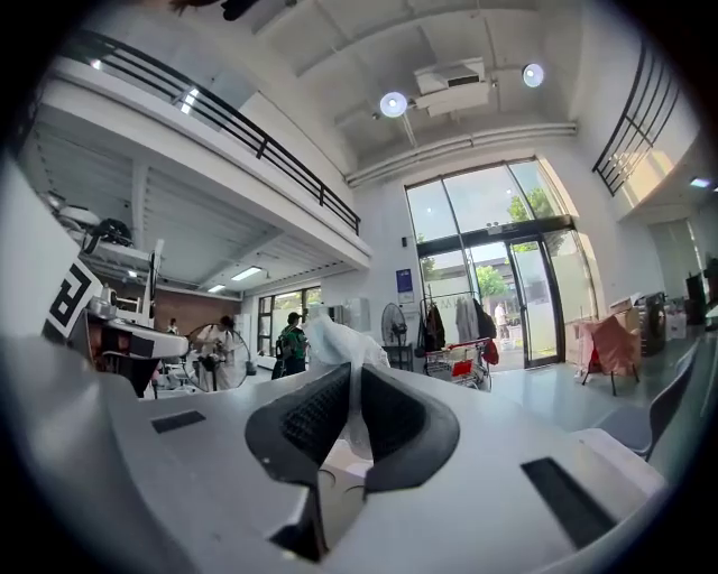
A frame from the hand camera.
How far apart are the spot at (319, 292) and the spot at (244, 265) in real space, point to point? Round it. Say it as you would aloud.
seven feet
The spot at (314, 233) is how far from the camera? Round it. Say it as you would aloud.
eight feet
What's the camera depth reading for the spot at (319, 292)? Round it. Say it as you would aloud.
fifteen feet
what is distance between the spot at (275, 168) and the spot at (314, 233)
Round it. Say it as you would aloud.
four feet
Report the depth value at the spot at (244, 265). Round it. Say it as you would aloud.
eleven feet
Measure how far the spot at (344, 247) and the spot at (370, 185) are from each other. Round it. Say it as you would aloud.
eight feet
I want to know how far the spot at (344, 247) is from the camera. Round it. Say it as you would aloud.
ten feet
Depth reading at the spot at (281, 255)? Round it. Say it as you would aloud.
eleven feet
